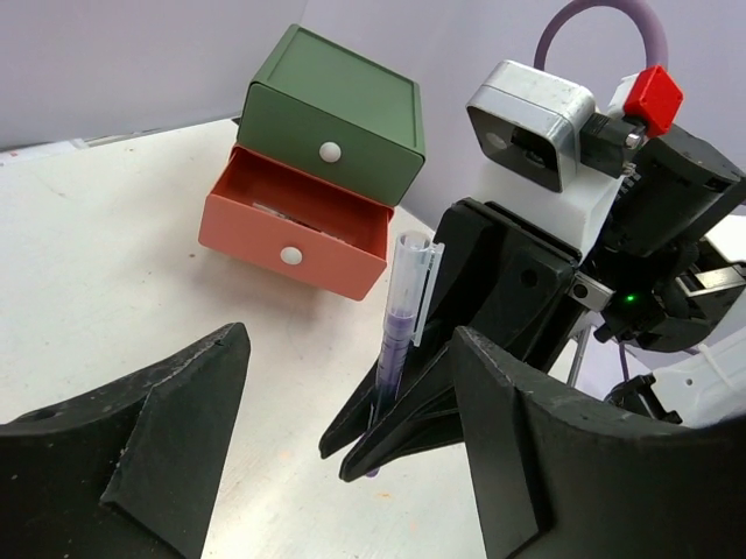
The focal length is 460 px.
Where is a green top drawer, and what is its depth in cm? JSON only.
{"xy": [317, 93], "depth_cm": 46.4}
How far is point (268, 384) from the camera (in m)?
0.47
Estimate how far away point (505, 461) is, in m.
0.09
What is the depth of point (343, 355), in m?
0.54
